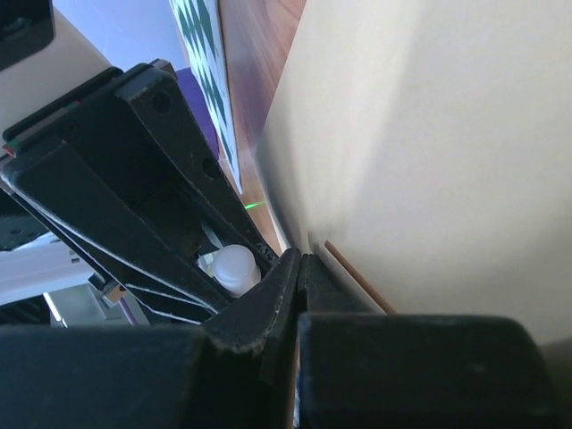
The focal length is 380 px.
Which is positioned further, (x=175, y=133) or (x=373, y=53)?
(x=175, y=133)

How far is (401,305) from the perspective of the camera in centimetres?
9.3

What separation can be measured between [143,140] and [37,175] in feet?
0.149

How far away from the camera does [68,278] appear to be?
463mm

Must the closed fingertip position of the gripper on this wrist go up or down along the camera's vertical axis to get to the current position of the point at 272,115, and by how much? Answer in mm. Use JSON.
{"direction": "up", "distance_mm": 56}

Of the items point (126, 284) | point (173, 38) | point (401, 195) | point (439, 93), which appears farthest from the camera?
point (173, 38)

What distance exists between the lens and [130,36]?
24.47 inches

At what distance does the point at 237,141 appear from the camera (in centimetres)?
28.9

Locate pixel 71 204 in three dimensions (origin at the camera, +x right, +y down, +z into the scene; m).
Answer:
(-0.075, -0.004, 0.140)

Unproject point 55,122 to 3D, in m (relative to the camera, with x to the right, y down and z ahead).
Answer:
(-0.081, -0.033, 0.142)

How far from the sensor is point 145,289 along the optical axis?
18.0 cm

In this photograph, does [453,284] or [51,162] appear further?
[51,162]

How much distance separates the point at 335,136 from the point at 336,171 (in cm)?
1.2

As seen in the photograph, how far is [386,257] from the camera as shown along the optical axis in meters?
0.093

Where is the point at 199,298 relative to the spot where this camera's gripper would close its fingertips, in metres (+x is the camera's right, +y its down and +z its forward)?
(-0.041, 0.017, 0.009)

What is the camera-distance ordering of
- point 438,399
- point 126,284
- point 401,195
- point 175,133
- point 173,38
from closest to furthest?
point 438,399
point 401,195
point 175,133
point 126,284
point 173,38

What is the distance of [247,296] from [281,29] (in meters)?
0.074

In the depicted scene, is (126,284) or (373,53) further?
(126,284)

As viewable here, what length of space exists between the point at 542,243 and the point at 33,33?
0.159 meters

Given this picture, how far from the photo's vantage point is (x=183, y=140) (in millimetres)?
162

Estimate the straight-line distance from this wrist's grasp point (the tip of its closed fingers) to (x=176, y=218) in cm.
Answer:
7.6

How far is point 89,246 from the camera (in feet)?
0.534

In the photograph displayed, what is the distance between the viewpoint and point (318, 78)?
9.4 centimetres

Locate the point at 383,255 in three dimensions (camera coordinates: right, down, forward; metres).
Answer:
(0.025, 0.010, 0.094)

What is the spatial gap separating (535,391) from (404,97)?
48 mm

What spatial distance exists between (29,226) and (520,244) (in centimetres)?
28.8

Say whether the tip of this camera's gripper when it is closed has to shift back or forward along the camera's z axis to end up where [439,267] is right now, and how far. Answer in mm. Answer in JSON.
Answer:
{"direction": "back", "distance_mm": 77}
